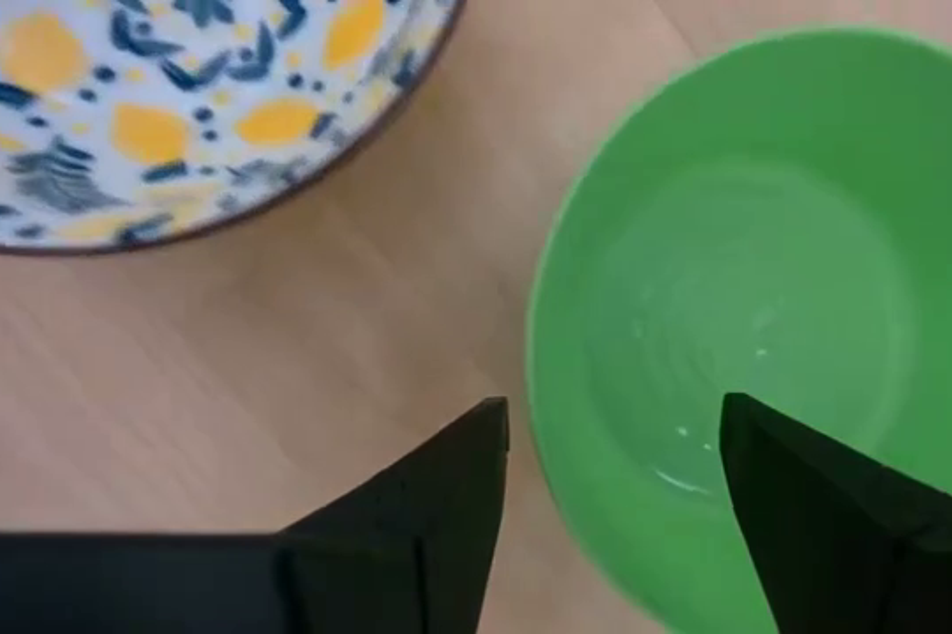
1. Test item: indicate whether the floral bowl seen at (177, 104) is located left or right of the gripper. Use a full sentence.
Relative to the end effector, the floral bowl seen at (177, 104) falls on the left.
2. Compared with the jaws, is the green bowl seen at (827, 252) on the left or the right? Use a full sentence.
The green bowl seen at (827, 252) lies to the gripper's right.
3. Need the vertical delta between the gripper's pointing axis and the floral bowl seen at (177, 104) in gripper coordinates. Answer in metres. Use a full sentence.
In the eye-in-hand camera, the up/down gap between the gripper's aim and the floral bowl seen at (177, 104) is 0.056 meters up.
4. Give the along-axis distance from the fingertip plane to the green bowl seen at (827, 252). Answer in metres. Use a full sentence.
The remaining forward travel before the fingers are even with the green bowl seen at (827, 252) is 0.060 meters.
